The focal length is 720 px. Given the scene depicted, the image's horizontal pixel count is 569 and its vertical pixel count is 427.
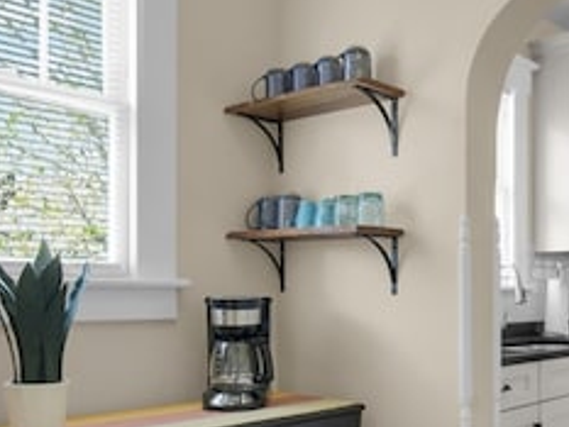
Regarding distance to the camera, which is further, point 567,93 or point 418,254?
point 567,93

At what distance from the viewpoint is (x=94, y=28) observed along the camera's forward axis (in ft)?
8.58

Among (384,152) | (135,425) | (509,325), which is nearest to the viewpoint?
(135,425)

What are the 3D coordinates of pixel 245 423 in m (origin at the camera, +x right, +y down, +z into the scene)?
(-0.10, 0.59, 2.04)

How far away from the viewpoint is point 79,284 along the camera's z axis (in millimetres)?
2117

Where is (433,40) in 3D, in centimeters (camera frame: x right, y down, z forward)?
(49, -56, 237)

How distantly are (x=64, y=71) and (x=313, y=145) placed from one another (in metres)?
0.80

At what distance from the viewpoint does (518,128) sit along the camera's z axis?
13.3 feet

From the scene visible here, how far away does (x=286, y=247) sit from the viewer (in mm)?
2830

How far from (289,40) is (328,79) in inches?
20.8

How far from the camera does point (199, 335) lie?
266 centimetres

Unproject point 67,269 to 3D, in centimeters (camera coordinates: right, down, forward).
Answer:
(-63, 19, 246)

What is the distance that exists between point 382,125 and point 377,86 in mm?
196

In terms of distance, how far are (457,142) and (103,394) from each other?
1.36m

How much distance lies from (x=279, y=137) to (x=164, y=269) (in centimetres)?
68

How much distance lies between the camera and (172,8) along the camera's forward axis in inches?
106

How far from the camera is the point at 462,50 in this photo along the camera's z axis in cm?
227

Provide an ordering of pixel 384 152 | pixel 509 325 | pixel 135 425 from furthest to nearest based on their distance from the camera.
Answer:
pixel 509 325 > pixel 384 152 > pixel 135 425

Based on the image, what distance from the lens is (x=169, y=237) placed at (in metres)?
2.60

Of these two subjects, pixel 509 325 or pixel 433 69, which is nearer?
pixel 433 69

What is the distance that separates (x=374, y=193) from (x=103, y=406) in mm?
1082

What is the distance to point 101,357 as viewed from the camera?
96.2 inches
